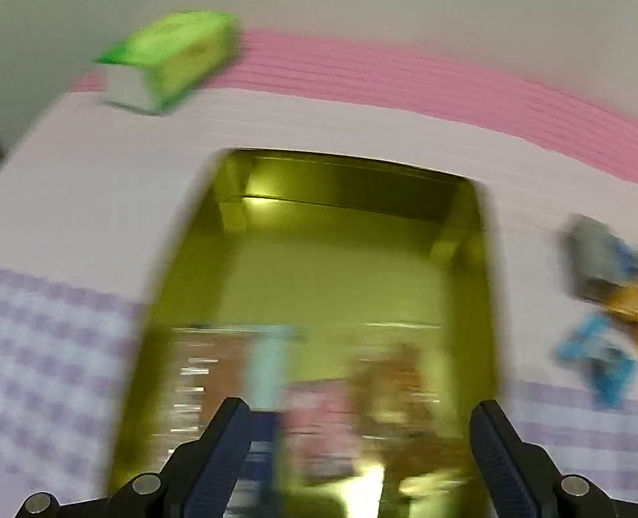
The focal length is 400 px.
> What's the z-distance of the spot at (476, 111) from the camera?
roughly 37.6 centimetres
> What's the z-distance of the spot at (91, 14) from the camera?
roughly 46.8 centimetres
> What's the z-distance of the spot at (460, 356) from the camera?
roughly 22.6 centimetres
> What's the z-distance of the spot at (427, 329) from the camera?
roughly 23.7 centimetres
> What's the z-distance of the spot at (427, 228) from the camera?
roughly 28.1 centimetres
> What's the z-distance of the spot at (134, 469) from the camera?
roughly 15.4 centimetres
